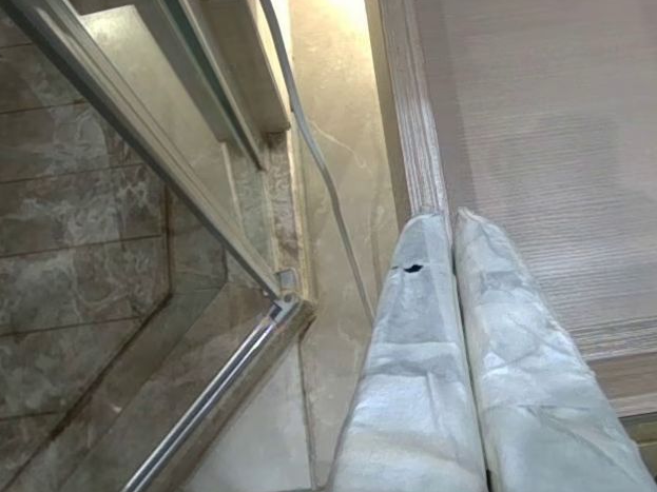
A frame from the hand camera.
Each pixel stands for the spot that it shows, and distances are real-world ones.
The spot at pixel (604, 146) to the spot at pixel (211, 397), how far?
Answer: 13.8 in
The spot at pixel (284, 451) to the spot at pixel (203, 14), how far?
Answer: 13.5 in
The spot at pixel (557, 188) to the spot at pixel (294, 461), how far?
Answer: 12.5 in
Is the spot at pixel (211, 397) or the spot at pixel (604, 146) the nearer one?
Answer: The spot at pixel (604, 146)
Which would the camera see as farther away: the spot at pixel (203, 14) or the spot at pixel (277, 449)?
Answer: The spot at pixel (277, 449)
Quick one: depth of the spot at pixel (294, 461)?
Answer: 22.2 in
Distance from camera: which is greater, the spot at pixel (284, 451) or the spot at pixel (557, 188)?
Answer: The spot at pixel (284, 451)
